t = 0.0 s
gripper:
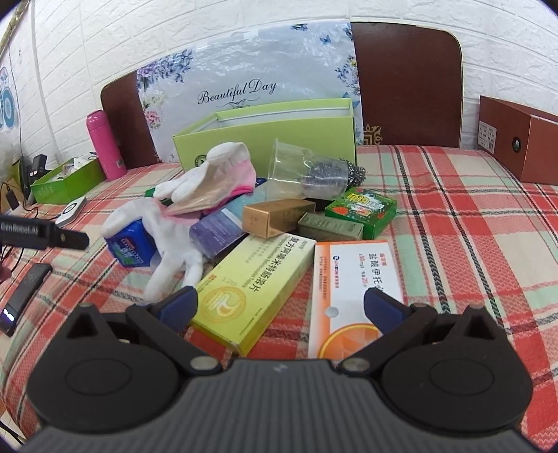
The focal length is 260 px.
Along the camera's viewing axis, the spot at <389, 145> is 460 mm out.
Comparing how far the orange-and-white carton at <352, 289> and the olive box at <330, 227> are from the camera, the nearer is the orange-and-white carton.
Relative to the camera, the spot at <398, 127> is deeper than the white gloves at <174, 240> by 196 mm.
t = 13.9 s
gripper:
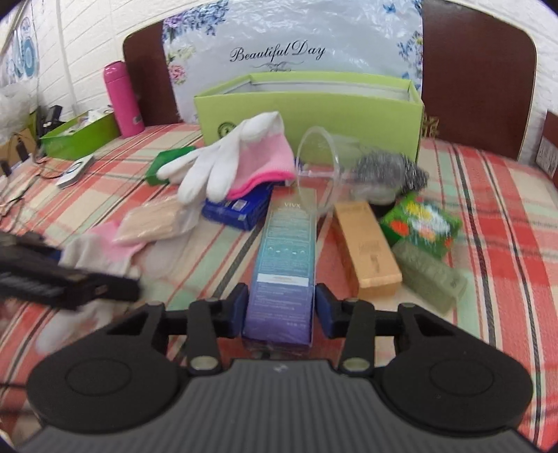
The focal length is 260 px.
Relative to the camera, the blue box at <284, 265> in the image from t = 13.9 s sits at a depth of 143 mm.
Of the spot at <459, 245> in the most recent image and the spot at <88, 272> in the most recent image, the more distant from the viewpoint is the spot at <459, 245> in the most recent image.
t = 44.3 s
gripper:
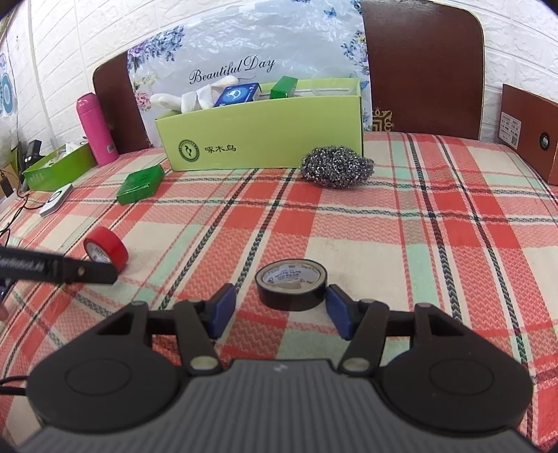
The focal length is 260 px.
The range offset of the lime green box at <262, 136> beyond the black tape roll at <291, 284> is 156 mm.
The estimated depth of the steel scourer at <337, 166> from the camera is 252 mm.
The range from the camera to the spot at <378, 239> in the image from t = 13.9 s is 178 mm.
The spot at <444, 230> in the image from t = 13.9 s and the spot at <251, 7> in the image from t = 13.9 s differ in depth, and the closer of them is the spot at <444, 230> in the image from t = 13.9 s.
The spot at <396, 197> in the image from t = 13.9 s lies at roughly 220 mm from the camera.
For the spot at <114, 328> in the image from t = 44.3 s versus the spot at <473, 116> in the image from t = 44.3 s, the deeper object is the spot at <473, 116> in the image from t = 44.3 s.
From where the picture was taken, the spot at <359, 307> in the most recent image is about 97 mm away.
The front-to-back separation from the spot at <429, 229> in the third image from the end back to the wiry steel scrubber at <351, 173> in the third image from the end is 57 mm.
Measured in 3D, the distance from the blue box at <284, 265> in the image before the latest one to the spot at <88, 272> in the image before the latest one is 118 mm.
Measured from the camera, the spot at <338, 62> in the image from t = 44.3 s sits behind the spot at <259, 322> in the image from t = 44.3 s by 193 mm.
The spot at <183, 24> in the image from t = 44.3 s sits 360 mm from the camera.
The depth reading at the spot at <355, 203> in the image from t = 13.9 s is 210 mm.
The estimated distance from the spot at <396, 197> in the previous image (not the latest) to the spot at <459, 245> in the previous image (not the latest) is 75 mm.
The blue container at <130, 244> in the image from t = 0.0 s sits 247 mm from the camera.
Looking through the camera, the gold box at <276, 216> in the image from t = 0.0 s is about 229 mm away.
